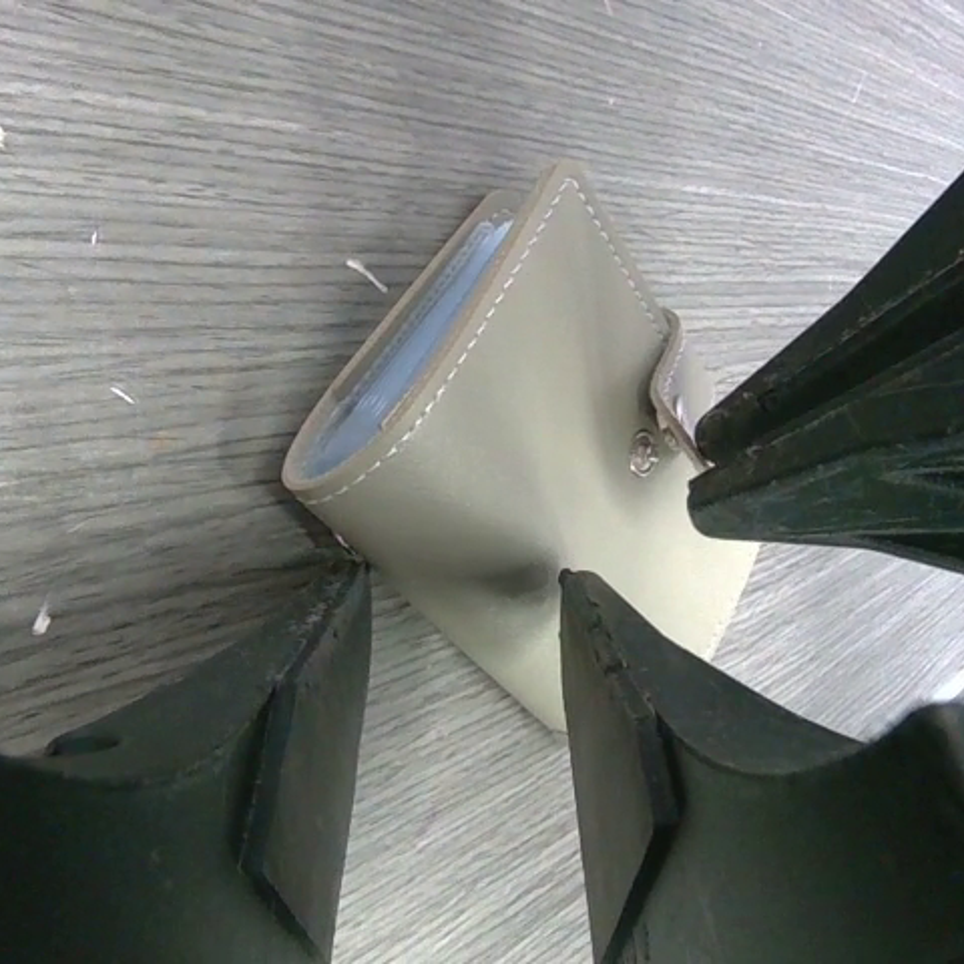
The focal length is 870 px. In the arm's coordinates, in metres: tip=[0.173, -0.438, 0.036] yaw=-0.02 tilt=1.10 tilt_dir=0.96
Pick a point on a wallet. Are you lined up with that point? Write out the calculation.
Wallet: pixel (493, 462)
Where the gripper would land if lowered vertically: (463, 591)
Offset right in the picture ≈ -0.005 m, after correcting for the viewing angle (in raw pixels, the point is right of the landing spot)
Offset up in the picture ≈ 0.023 m
Picture right, in the arm's axes = (cos(yaw), sin(yaw)) = (cos(-0.02), sin(-0.02)) = (1.000, -0.020)
Picture up, in the arm's axes = (-sin(yaw), cos(yaw)) = (0.020, 1.000)
Move = offset right × picture right + offset up × picture up = -0.005 × (1.000, -0.020) + 0.023 × (0.020, 1.000) = (-0.005, 0.023) m
Target = tip + move = (0.173, -0.438) + (-0.005, 0.023) = (0.168, -0.415) m
Distance to move = √((-0.005)² + 0.023²) = 0.024 m
Lined up (within 0.02 m)? 0.024 ≥ 0.02, so no
